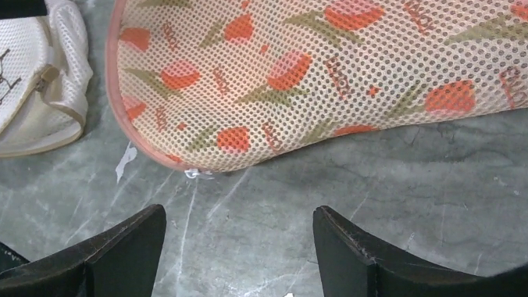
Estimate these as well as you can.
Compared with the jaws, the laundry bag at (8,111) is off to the left.
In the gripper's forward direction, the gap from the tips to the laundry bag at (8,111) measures 6.2 in.
